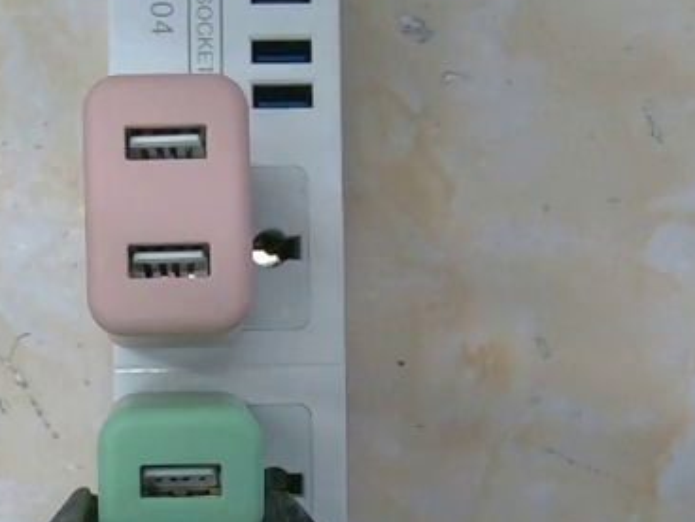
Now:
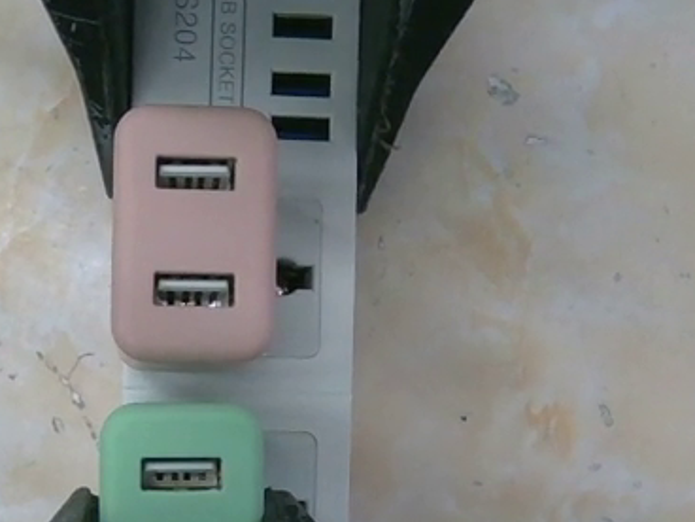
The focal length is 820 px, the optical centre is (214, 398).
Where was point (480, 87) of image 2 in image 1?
[393, 28]
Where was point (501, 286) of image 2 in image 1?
[428, 229]
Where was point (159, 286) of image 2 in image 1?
moved
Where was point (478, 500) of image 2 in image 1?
[421, 442]
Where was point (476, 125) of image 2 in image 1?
[392, 67]
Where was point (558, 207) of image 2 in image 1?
[480, 142]
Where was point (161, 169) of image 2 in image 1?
moved
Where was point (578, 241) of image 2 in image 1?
[504, 175]
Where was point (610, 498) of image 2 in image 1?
[552, 429]
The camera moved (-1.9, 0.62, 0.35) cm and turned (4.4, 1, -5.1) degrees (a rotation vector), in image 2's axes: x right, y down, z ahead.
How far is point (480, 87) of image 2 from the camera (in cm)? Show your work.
In image 1: (393, 28)
Lens distortion: small
Without the rotation = (393, 28) rotated by (-4.4, -1, 5.1) degrees = (401, 119)
Disparity in x = 401 - 480 = -79 px
Pixels from centre = 401 - 214 = 187 px
Depth = (focal length × move right - pixels from centre × move ahead) / disparity = (820 × (-1.9) - 187 × 0.35) / (-79) = (-1558 - 65.45) / (-79) = -1623.45 / (-79) = 20.6 cm
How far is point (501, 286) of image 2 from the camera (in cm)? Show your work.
In image 1: (428, 229)
Lens distortion: small
Without the rotation = (428, 229) rotated by (-4.4, -1, 5.1) degrees = (422, 313)
Disparity in x = 422 - 501 = -79 px
Pixels from centre = 422 - 214 = 208 px
Depth = (focal length × move right - pixels from centre × move ahead) / disparity = (820 × (-1.9) - 208 × 0.35) / (-79) = (-1558 - 72.8) / (-79) = -1630.8 / (-79) = 20.6 cm
